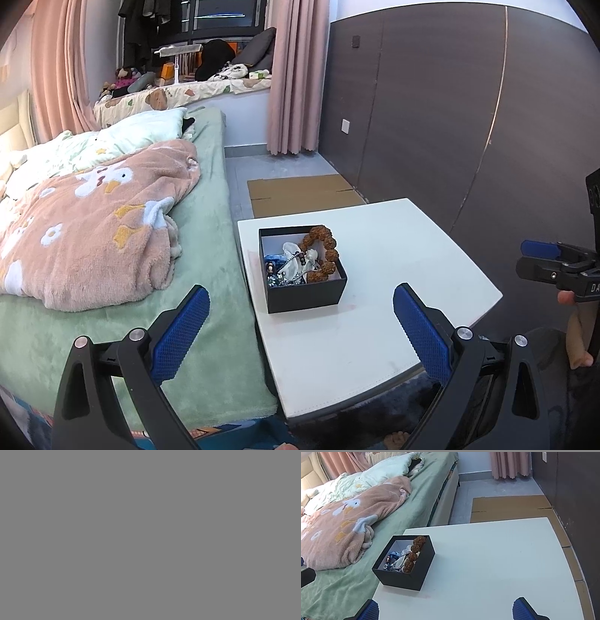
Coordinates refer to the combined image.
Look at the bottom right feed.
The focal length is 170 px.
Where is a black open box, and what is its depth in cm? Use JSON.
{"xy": [417, 570], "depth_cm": 35.0}
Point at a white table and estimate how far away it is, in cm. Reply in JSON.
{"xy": [486, 582], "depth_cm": 33.8}
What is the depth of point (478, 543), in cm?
42.7
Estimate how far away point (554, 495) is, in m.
1.07
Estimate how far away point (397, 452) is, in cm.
172.3
